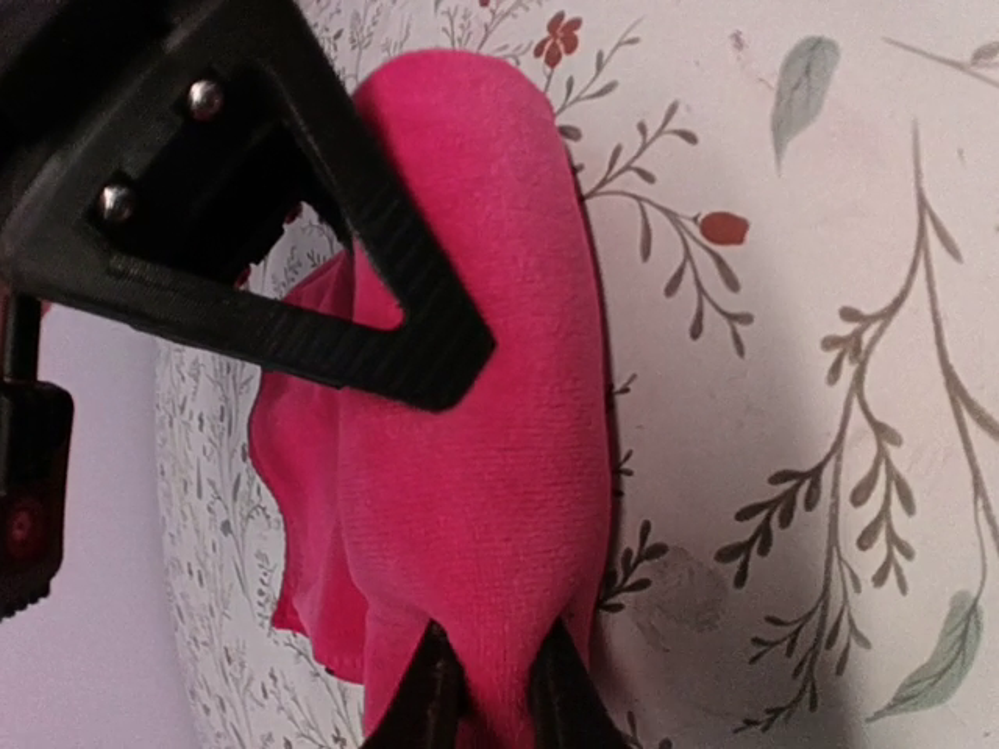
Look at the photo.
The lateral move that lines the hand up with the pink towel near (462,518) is 5 millimeters left.
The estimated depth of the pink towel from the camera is 78 millimeters.
